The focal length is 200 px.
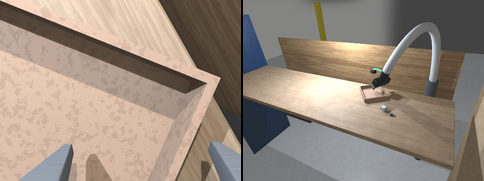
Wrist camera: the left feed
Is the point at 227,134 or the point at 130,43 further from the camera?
the point at 227,134

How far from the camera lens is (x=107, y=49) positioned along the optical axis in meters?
0.12

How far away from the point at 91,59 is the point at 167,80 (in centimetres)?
4.9

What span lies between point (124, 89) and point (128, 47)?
0.114ft

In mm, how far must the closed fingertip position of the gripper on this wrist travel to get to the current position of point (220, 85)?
788

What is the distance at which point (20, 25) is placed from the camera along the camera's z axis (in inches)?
4.88

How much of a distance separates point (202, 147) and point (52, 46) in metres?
0.11

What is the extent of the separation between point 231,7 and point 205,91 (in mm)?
485

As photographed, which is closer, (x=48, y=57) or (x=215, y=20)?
(x=48, y=57)

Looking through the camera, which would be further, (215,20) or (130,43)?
(215,20)

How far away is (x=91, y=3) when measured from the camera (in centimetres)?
12.4

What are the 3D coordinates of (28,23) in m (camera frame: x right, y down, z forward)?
(-0.057, -0.041, 0.124)

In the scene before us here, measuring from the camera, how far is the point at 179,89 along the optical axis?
0.12m

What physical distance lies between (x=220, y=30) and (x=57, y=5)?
1.865 ft

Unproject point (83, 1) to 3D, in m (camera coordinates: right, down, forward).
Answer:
(-0.023, -0.055, 0.124)

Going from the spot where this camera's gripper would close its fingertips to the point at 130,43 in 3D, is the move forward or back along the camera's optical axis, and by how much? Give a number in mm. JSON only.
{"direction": "back", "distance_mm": 18}

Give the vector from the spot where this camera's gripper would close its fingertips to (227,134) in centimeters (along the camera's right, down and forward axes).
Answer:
(5.6, -0.4, 1.3)

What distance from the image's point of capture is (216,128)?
0.13m

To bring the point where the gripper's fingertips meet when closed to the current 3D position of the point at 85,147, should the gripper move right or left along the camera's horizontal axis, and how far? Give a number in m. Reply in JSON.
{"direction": "left", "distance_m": 0.034}

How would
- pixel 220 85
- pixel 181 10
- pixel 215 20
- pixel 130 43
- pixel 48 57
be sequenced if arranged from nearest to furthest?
pixel 130 43, pixel 48 57, pixel 215 20, pixel 181 10, pixel 220 85

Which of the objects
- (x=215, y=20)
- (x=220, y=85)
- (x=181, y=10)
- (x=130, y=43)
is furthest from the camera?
(x=220, y=85)

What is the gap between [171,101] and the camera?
124 millimetres

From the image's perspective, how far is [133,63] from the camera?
123 millimetres

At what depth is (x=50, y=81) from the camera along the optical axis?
12.6 cm

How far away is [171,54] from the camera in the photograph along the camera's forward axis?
0.409 ft

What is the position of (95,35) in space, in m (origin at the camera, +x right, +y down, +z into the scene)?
(-0.012, -0.027, 0.097)
